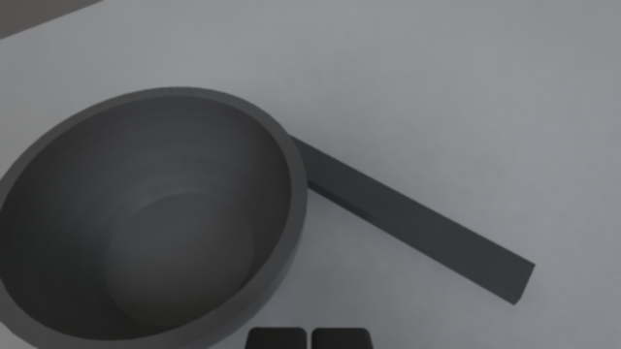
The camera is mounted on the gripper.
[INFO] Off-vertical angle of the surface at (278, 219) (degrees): 26
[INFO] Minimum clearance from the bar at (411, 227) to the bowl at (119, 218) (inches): 0.7
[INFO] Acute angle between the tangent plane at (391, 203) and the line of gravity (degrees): 90
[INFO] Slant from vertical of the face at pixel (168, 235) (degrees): 90
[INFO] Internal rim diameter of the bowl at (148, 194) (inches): 3.1
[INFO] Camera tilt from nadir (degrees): 37
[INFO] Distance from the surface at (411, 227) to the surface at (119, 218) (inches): 4.0
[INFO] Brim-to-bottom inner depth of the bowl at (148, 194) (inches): 1.4
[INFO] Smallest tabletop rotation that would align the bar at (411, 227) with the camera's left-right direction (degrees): 35
